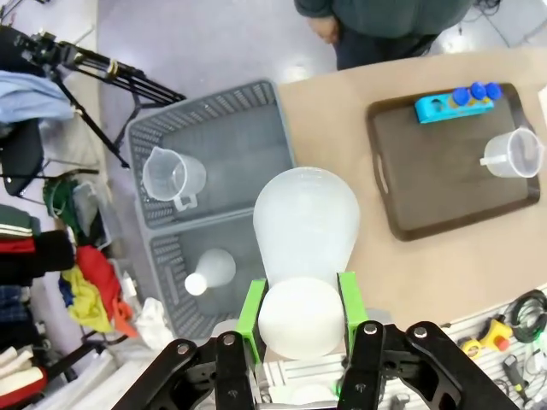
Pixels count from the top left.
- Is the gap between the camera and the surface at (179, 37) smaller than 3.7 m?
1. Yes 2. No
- 1. Yes
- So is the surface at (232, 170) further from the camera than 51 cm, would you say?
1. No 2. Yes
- 2. Yes
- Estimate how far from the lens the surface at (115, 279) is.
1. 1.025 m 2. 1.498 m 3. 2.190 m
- 2. 1.498 m
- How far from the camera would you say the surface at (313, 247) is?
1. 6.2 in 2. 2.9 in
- 1. 6.2 in
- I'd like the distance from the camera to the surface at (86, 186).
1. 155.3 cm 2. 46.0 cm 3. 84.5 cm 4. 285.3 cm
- 1. 155.3 cm
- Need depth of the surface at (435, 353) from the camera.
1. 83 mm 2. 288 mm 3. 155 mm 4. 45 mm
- 1. 83 mm
